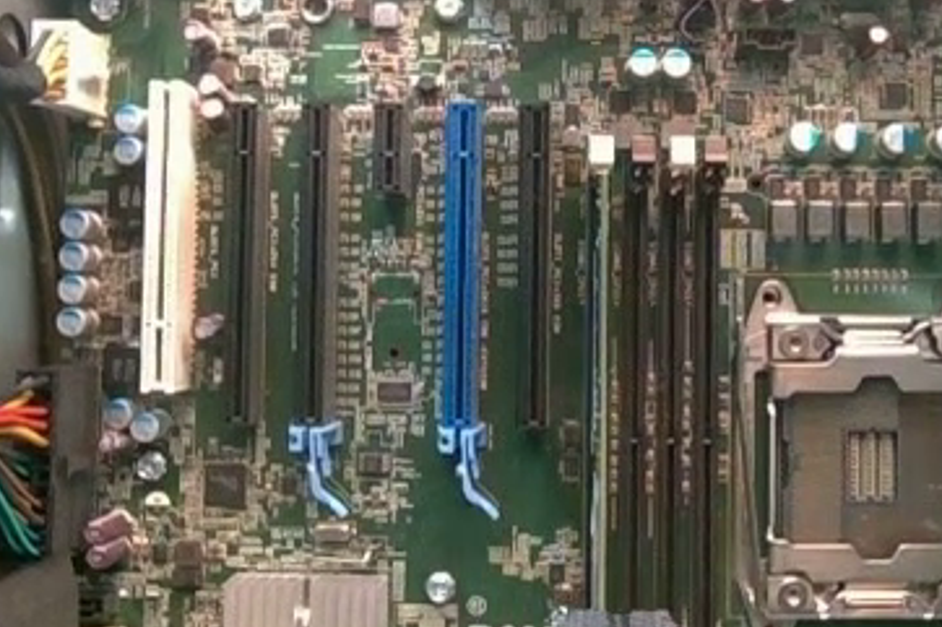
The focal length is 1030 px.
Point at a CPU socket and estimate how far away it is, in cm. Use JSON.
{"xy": [867, 500], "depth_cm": 28.9}
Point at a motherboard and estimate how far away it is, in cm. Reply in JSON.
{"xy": [508, 297], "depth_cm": 29.4}
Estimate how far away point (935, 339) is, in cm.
29.0
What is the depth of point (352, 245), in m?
0.295
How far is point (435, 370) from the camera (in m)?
0.293
